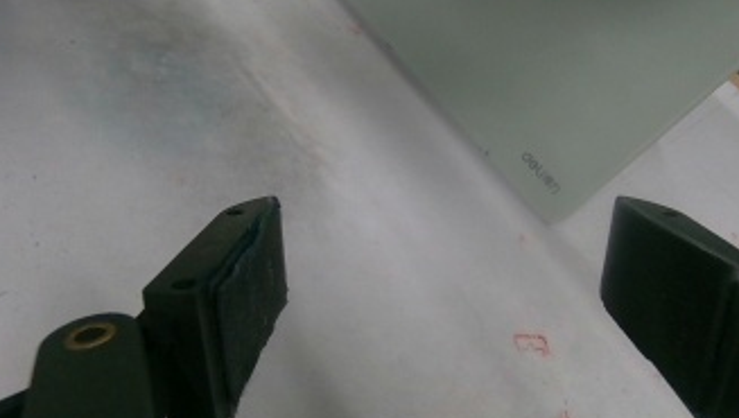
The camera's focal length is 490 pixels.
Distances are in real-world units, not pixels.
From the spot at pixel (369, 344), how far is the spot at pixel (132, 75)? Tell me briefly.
Roughly 13.0 centimeters in a straight line.
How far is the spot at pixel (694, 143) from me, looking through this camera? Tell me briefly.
Somewhere near 29.8 centimeters.
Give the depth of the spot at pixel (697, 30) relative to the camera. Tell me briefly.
The spot at pixel (697, 30) sits about 16.8 centimeters away.
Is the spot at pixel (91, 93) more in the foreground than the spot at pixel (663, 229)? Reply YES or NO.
NO
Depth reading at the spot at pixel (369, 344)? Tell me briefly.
It's 15.2 centimeters away.
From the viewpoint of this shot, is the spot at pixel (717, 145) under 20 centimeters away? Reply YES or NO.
NO
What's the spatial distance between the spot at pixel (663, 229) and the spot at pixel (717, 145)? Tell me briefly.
Around 29.1 centimeters.
